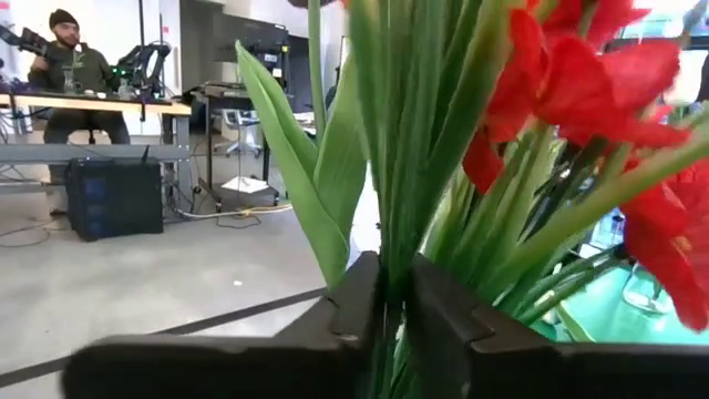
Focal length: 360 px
Q1. Quick one: the point at <142, 254> nearer the lens than the point at <116, 317>?
A: Yes B: No
A1. B

Q2. Range to the point at <19, 57>?
A: 18.50 meters B: 9.24 meters C: 4.61 meters D: 2.30 meters
A2. D

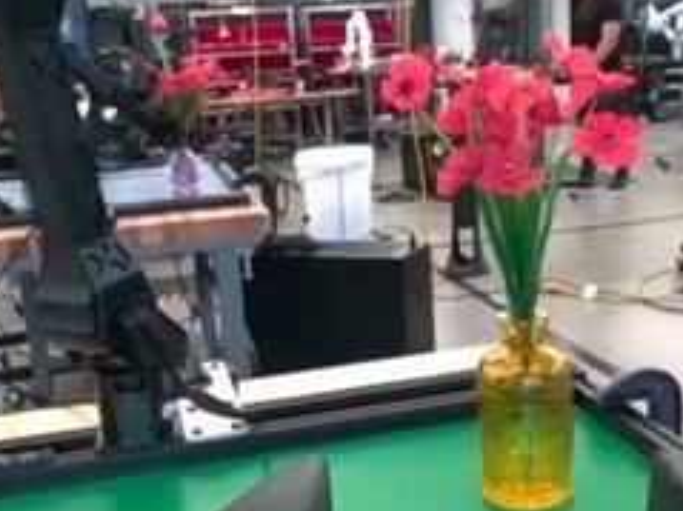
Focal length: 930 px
Q3. Quick one: the point at <590, 495> nearer the lens than the point at <75, 355>?
A: No B: Yes
A3. B

Q4. Range to the point at <410, 69>?
A: 0.52 meters B: 0.27 meters C: 1.01 meters
A4. A

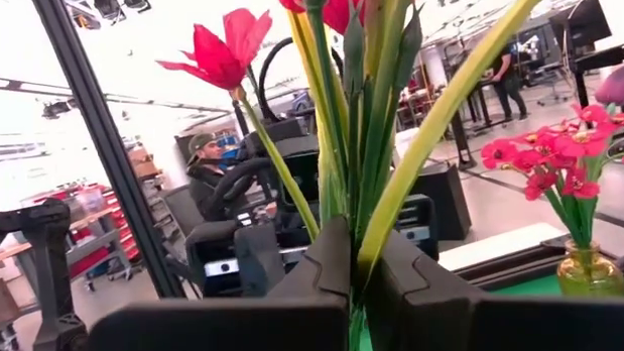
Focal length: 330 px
Q5. Quick one: the point at <453, 196> nearer the lens than the point at <96, 229>?
A: Yes B: No
A5. A

Q6. Range to the point at <563, 13>?
A: 2.02 meters B: 7.94 meters C: 5.03 meters D: 3.19 meters
A6. D

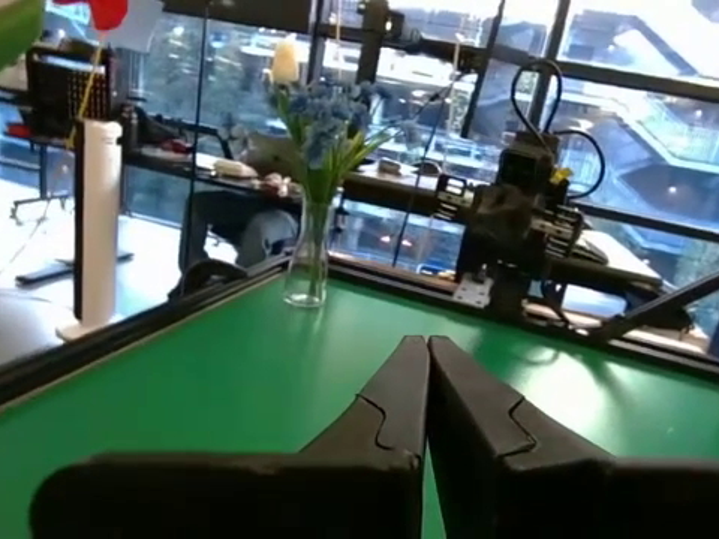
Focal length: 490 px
Q7. Quick one: the point at <211, 175> nearer the lens than the point at <631, 77>?
A: Yes B: No
A7. A

Q8. Range to the point at <388, 328>?
A: 0.64 meters B: 1.21 meters
A8. A

